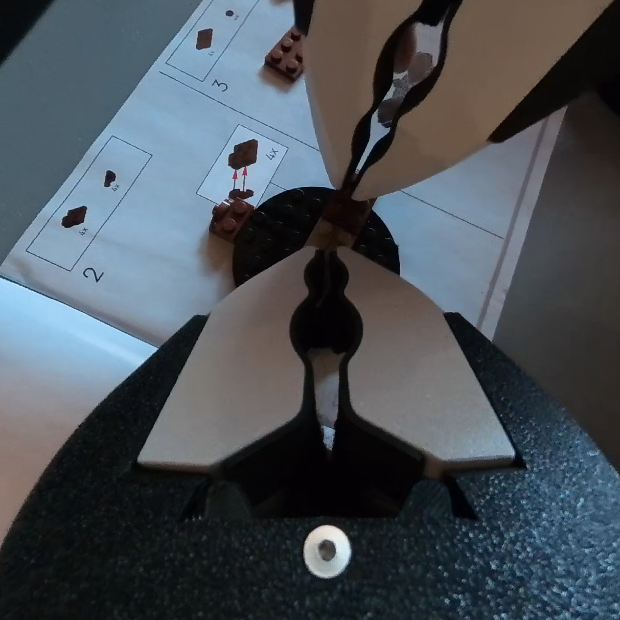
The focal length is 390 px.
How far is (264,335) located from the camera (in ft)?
0.30

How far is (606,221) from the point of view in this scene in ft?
0.57

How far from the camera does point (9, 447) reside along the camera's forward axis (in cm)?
12.7

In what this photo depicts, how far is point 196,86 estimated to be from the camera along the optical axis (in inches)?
6.44

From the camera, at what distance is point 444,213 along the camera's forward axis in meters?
0.17

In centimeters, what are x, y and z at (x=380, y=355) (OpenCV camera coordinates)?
(1.6, 0.9, 8.4)

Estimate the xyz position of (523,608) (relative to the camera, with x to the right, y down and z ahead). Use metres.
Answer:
(0.024, 0.033, 0.046)

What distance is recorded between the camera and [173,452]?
0.07 m

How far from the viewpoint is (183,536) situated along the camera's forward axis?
0.06m

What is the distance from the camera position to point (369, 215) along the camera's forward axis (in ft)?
0.49

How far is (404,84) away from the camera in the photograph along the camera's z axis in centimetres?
17.5

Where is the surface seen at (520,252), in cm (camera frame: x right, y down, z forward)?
(9.3, -2.6, 16.7)
